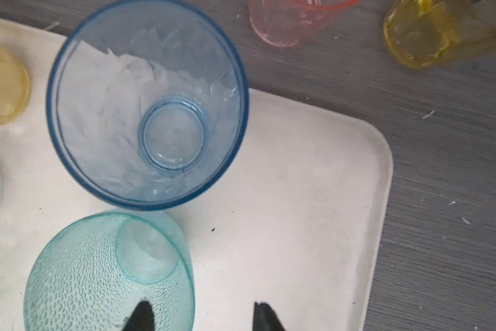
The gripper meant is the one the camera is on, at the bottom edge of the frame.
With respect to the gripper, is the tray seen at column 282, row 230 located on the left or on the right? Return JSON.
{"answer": "right"}
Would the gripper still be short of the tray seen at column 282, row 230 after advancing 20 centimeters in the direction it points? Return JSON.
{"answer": false}
